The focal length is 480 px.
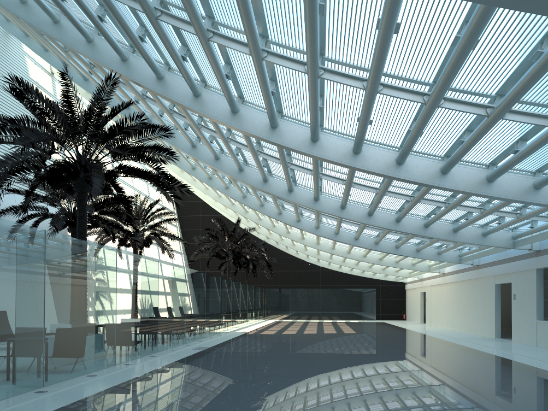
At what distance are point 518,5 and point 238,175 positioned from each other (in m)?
13.1

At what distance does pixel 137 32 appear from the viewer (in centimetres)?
1013

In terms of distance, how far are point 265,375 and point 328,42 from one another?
6067mm

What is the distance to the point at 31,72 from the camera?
23.4 metres

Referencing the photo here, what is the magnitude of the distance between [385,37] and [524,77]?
1.85 meters

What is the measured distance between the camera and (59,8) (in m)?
10.6

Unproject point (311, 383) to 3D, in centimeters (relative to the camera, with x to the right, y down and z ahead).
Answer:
(70, 323, 833)

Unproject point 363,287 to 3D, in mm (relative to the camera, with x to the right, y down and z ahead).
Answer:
(7670, 6963, 40218)

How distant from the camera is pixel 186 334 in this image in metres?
16.0

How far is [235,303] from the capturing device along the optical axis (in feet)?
84.3

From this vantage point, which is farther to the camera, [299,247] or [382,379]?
[299,247]

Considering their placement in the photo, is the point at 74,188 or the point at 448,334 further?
the point at 448,334

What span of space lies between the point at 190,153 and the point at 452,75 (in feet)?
39.8

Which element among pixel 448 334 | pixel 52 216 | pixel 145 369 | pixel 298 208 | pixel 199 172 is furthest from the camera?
pixel 199 172

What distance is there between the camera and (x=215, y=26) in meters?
8.60

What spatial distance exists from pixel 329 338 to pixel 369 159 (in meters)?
11.0

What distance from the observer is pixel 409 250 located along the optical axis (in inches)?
871

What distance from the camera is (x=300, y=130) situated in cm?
1096

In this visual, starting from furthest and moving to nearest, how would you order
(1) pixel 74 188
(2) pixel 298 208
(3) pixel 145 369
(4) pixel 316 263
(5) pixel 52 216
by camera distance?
(4) pixel 316 263 > (2) pixel 298 208 > (5) pixel 52 216 > (1) pixel 74 188 > (3) pixel 145 369

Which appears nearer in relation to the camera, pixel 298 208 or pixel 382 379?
pixel 382 379

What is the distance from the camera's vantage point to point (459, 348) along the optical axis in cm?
1502

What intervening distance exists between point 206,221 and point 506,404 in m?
37.3

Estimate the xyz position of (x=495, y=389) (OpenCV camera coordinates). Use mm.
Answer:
(3814, 3125, 7761)
